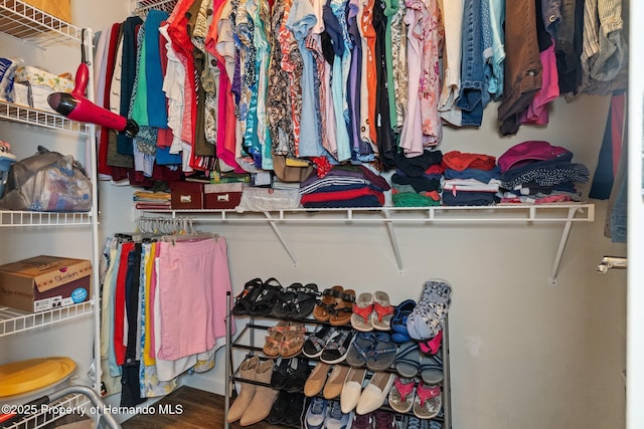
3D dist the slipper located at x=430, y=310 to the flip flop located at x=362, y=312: 0.3m
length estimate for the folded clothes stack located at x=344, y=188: 0.4m
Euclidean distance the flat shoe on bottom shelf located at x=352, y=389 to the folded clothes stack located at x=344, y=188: 0.8m
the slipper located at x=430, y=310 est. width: 0.1m
